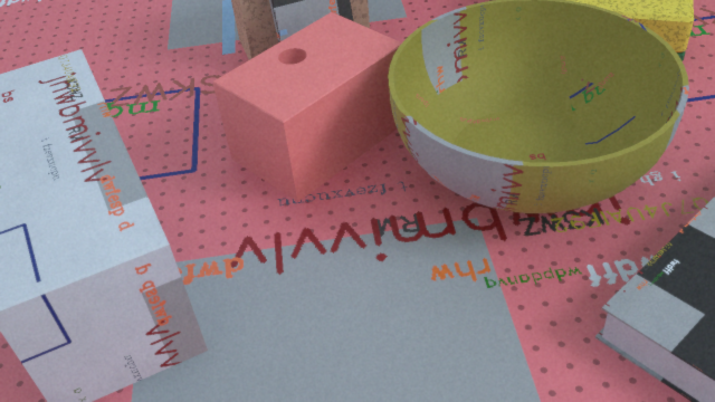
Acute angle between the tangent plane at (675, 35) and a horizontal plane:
90°
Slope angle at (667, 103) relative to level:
77°
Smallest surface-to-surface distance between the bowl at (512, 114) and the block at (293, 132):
0.004 m
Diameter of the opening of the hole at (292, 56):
0.014 m
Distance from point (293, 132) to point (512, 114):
0.122 m
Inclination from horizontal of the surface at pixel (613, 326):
89°
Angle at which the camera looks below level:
43°
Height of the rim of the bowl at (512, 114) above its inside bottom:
0.048 m
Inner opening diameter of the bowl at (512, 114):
0.124 m
